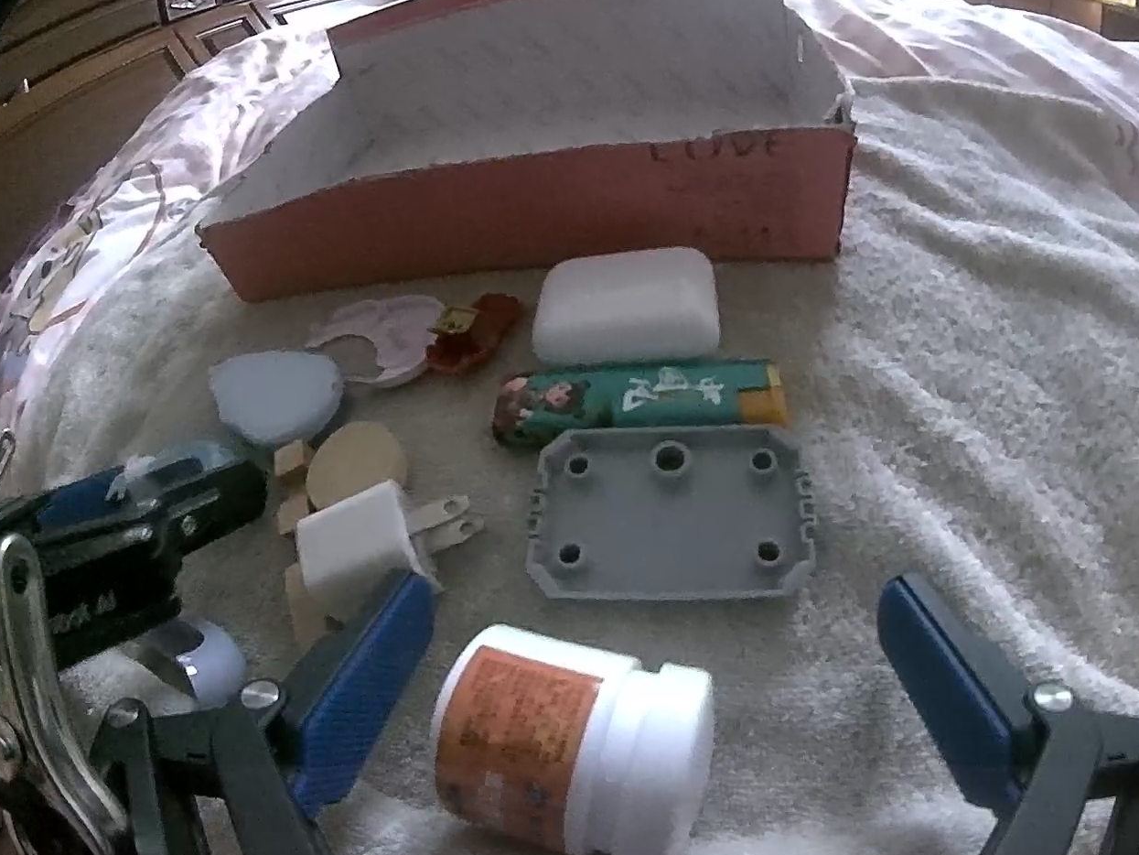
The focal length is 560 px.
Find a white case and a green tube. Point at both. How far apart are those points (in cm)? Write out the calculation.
White case: pixel (626, 306), depth ≈ 15.6 cm
Green tube: pixel (639, 406), depth ≈ 14.4 cm
Offset across the image ≈ 2.9 cm
Depth offset = 15.6 - 14.4 = 1.2 cm
Distance = sqrt(offset across the image^2 + depth offset^2) = sqrt(2.9^2 + 1.2^2) = 3.1 cm
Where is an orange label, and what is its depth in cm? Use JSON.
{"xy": [565, 752], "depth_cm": 7.3}
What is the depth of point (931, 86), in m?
0.27
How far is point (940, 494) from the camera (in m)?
0.13
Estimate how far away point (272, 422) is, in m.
0.15
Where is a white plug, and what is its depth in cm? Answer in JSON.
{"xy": [365, 544], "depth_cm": 11.3}
